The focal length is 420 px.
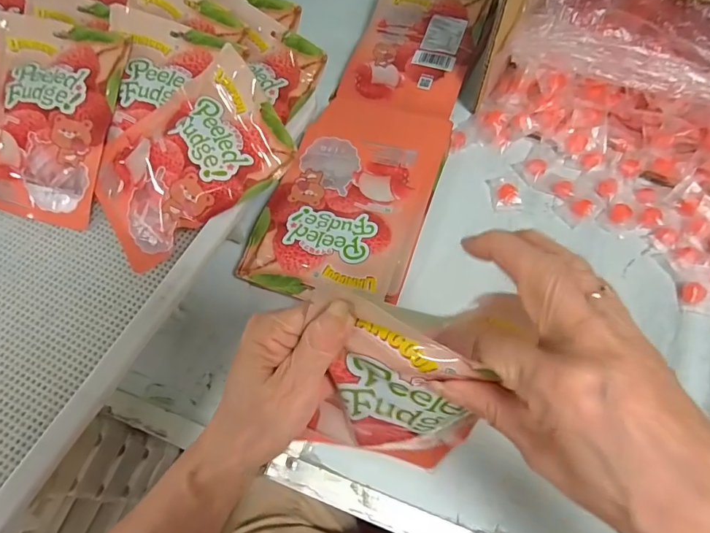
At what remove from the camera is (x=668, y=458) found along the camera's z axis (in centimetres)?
14.8

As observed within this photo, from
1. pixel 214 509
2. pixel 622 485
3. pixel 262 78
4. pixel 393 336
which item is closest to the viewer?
pixel 622 485

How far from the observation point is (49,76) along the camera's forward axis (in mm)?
456

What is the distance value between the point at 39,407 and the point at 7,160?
27.2cm

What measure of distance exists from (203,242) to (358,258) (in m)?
0.154

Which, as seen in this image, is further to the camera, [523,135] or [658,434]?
[523,135]

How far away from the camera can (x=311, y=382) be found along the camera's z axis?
0.214 m

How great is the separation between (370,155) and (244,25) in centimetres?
20.3

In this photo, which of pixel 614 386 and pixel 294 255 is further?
pixel 294 255

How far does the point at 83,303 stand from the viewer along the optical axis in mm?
421

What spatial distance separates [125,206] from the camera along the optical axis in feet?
1.454

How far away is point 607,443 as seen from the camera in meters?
0.150

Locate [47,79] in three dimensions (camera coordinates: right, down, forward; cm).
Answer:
(-33.1, -20.1, 45.3)

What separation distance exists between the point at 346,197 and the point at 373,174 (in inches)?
1.76

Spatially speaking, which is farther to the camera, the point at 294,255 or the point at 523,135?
the point at 523,135

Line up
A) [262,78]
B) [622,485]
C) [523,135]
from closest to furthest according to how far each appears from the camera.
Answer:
[622,485] < [262,78] < [523,135]

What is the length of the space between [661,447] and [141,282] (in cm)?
43.4

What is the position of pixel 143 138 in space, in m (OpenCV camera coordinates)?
(-0.225, -0.136, 0.449)

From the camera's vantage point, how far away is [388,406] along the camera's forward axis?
0.245 m

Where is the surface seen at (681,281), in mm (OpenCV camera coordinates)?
(353, 16, 465)

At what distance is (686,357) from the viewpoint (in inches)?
17.09

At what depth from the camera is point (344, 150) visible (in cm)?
51.9

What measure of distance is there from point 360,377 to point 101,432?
33.2 cm
